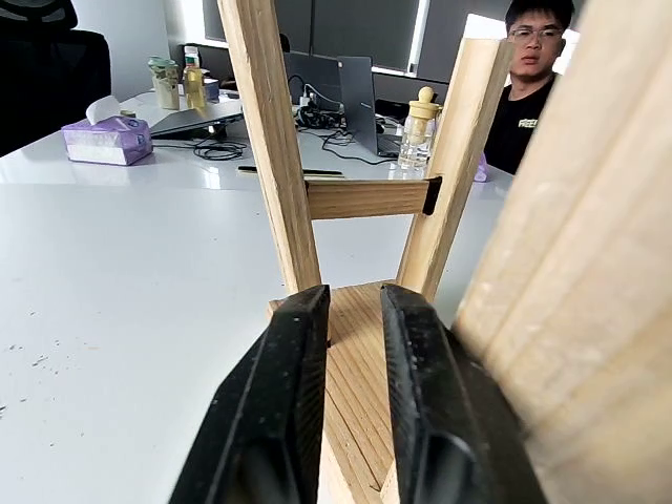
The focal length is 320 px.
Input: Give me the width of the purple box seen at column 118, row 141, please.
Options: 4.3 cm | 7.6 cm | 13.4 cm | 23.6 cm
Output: 7.6 cm
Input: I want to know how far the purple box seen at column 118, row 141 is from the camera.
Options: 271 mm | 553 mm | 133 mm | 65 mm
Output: 553 mm
